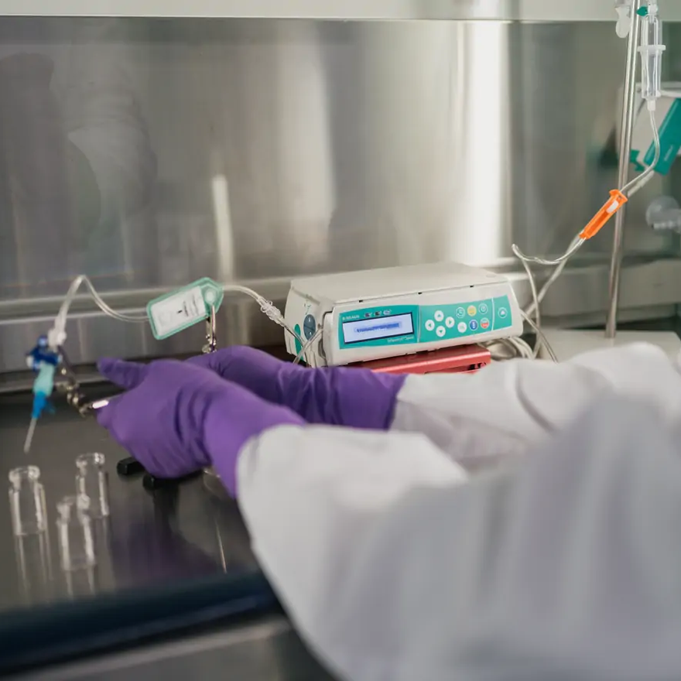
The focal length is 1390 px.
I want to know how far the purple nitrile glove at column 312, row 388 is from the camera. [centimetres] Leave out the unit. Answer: 110
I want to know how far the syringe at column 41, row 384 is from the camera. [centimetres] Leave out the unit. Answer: 104
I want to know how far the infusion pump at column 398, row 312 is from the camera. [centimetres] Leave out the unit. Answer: 124
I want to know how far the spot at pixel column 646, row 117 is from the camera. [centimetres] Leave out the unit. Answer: 144
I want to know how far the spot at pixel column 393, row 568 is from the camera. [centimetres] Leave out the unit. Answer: 82
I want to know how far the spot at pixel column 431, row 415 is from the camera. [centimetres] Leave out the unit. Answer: 106
